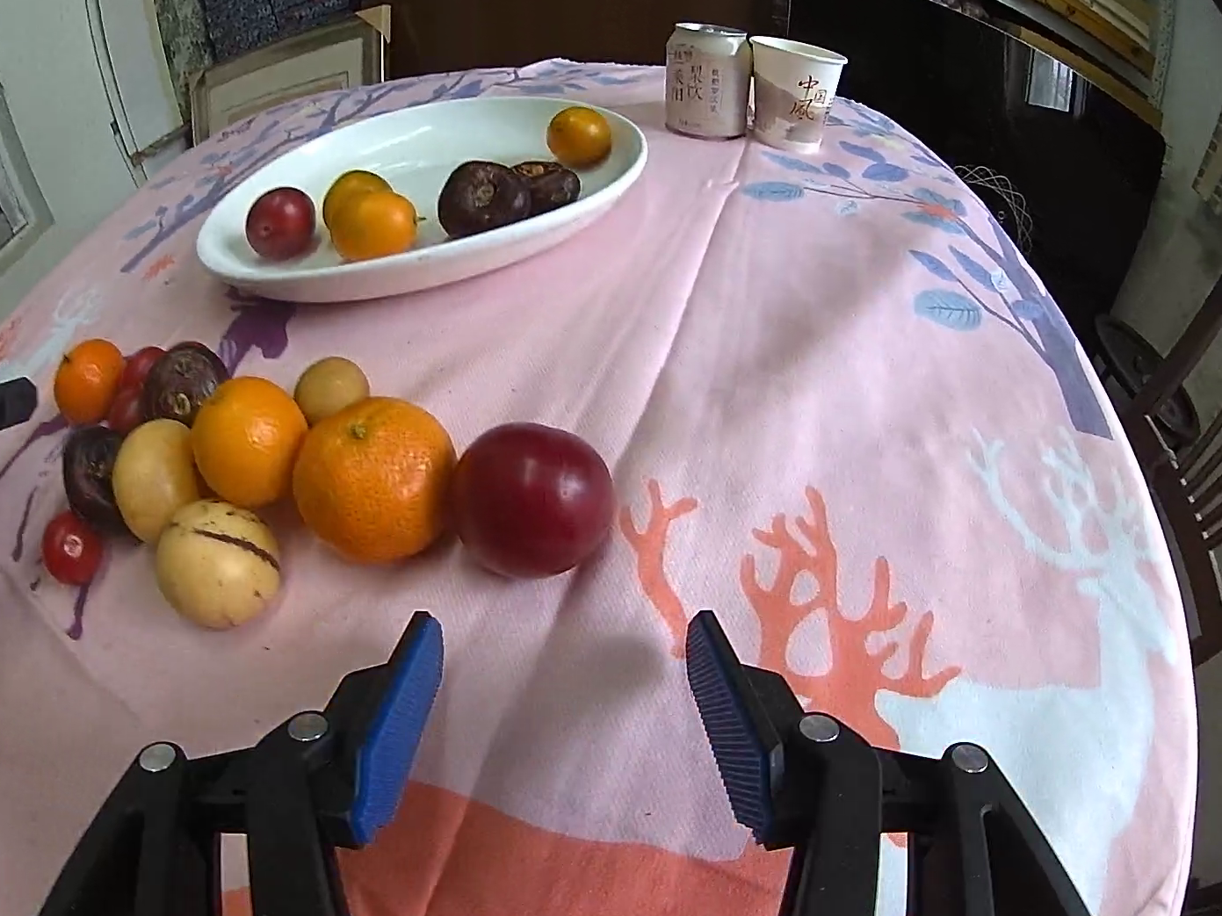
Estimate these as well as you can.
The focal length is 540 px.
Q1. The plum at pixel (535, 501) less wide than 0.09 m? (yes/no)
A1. Yes

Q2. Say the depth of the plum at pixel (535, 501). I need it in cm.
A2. 12.2 cm

